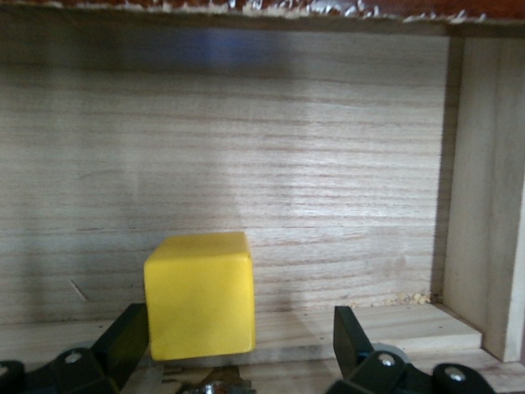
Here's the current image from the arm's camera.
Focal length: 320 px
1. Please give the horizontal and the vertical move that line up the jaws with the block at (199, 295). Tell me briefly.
1.9 centimetres left and 1.8 centimetres up in the gripper frame.
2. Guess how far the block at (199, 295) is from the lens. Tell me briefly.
Depth: 14.4 centimetres.
